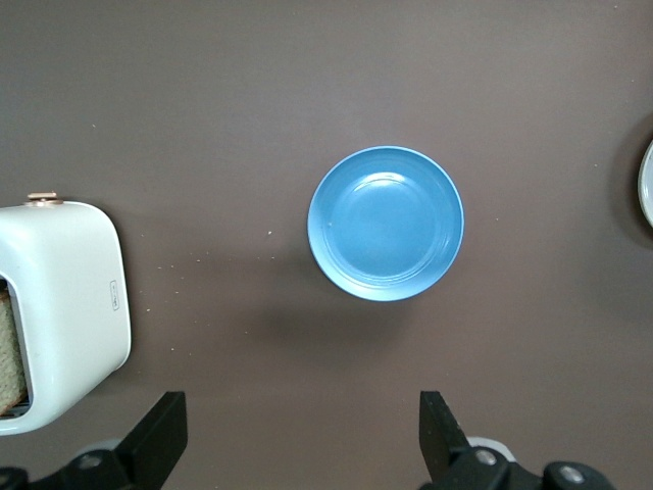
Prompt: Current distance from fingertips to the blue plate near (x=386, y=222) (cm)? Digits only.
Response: 37.7

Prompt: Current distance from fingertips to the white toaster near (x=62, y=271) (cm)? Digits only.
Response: 35.0

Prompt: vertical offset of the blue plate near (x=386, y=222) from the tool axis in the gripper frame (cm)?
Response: up by 6.6

